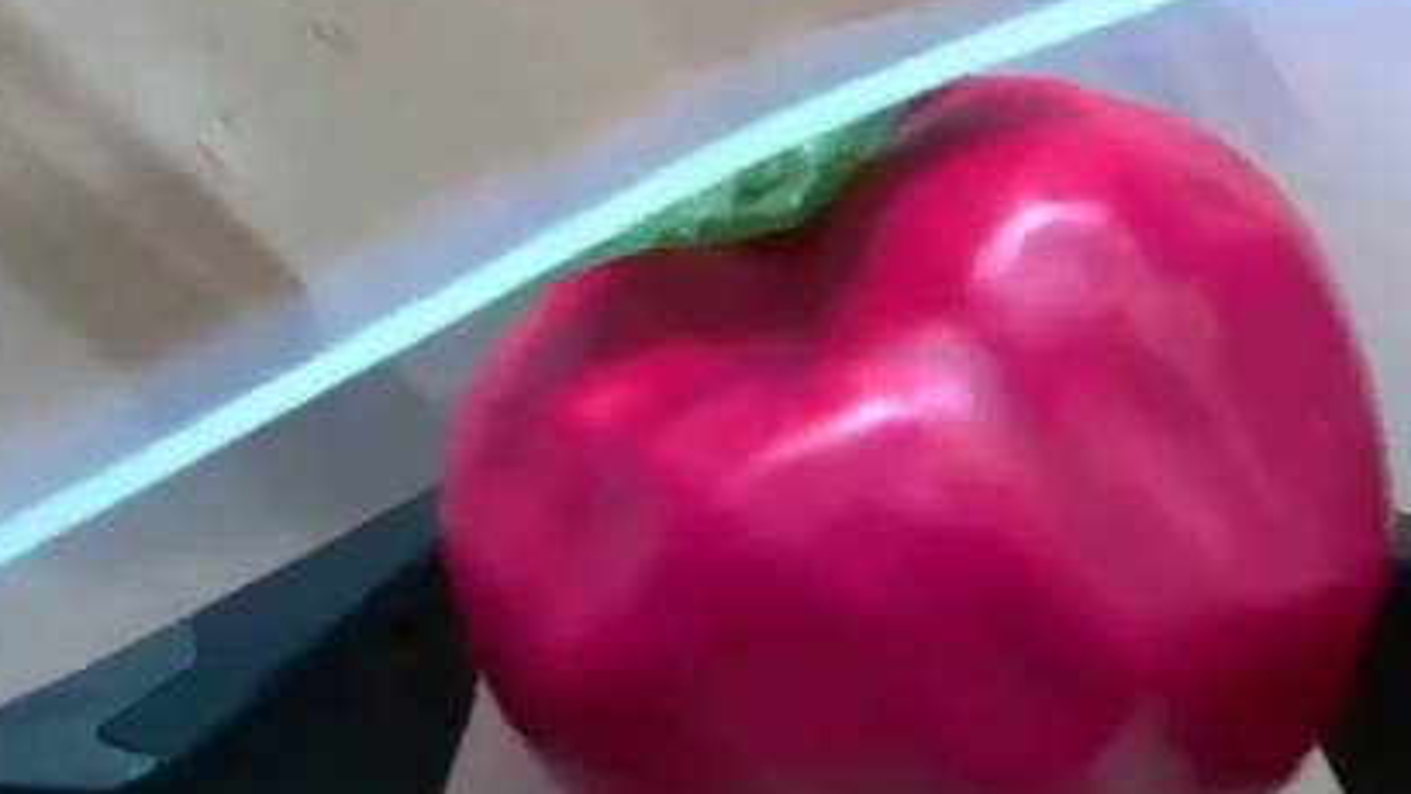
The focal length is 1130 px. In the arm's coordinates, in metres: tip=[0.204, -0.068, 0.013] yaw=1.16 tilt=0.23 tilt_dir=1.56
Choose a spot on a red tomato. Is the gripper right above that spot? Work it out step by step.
Red tomato: pixel (909, 491)
Where the gripper would land: (903, 545)
Offset right in the image ≈ -0.011 m
Offset up in the image ≈ 0.020 m
Image right, in the arm's axes = (cos(yaw), sin(yaw)) = (cos(1.16), sin(1.16)) = (0.399, 0.917)
Image up, in the arm's axes = (-sin(yaw), cos(yaw)) = (-0.917, 0.399)
Move = offset right × image right + offset up × image up = -0.011 × (0.399, 0.917) + 0.020 × (-0.917, 0.399) = (-0.023, -0.002) m
Target = tip + move = (0.204, -0.068) + (-0.023, -0.002) = (0.181, -0.070) m
Length of the move = √((-0.023)² + (-0.002)²) = 0.023 m
Lined up (within 0.02 m)? 0.023 ≥ 0.02, so no
